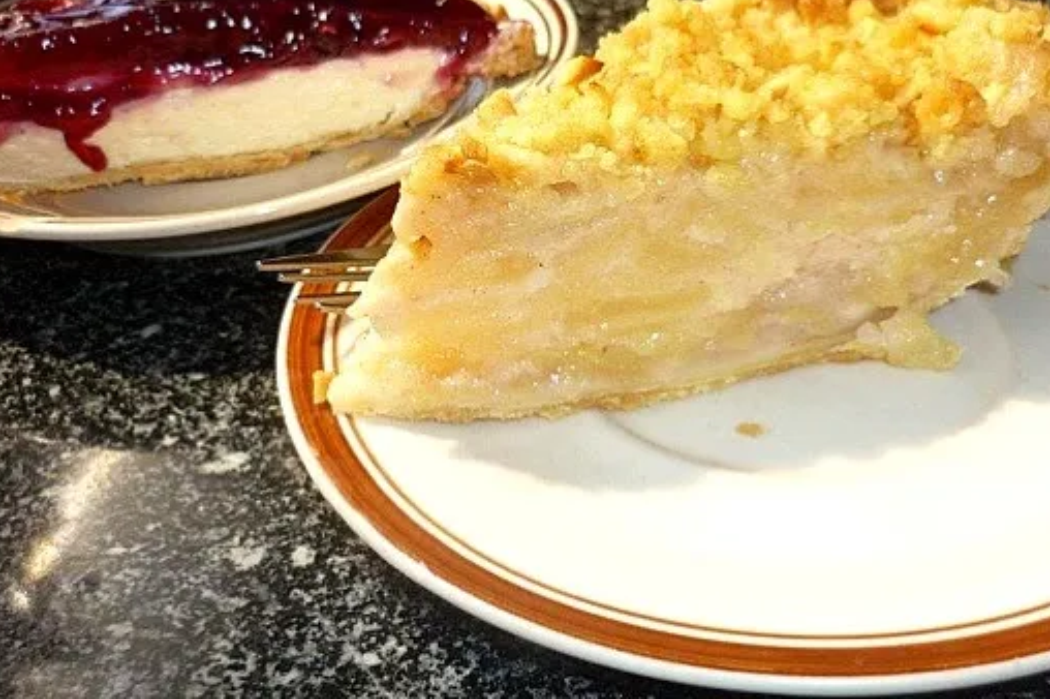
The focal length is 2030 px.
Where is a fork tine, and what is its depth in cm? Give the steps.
Position in the image: (325, 261)
Opposite edges: (257, 265), (383, 255)
Size in pixels = √((383 − 257)² + (265 − 255)²) = 126 px
Real size ≈ 2.4 cm
Distance from the camera = focal length × real size ÷ size in pixels = 2030 × 2.4 ÷ 126 = 38.7 cm
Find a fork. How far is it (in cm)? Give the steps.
Position in the image: (325, 274)
Opposite edges: (257, 269), (373, 269)
Size in pixels = 373 − 257 = 116 px
Real size ≈ 2.2 cm
Distance from the camera = focal length × real size ÷ size in pixels = 2030 × 2.2 ÷ 116 = 38.5 cm
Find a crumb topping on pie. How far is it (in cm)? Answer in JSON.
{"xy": [811, 61], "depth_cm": 38.9}
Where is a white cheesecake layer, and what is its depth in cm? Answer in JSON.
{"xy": [215, 123], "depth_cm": 45.6}
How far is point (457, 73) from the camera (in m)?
0.470
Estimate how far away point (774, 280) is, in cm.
37.8
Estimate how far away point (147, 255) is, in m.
0.430
